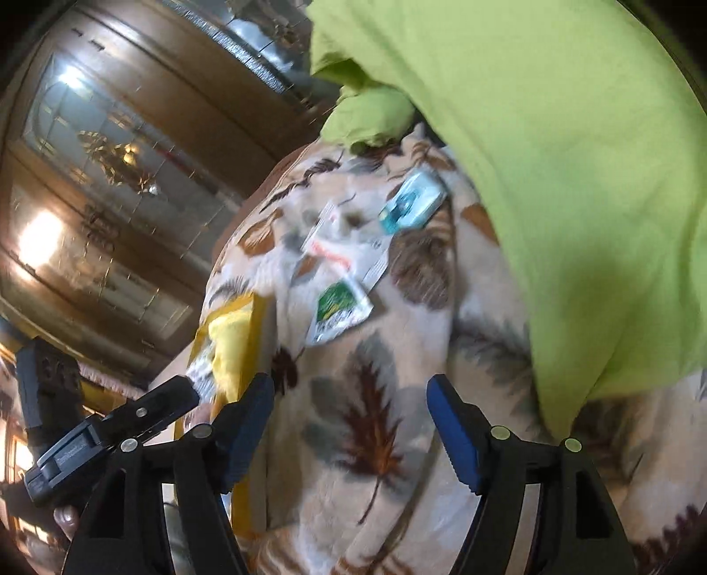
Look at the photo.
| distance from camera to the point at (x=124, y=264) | 1131 mm |
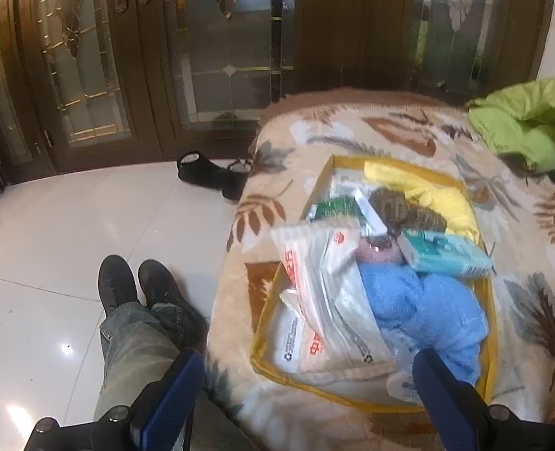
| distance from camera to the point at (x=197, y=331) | 681 mm |
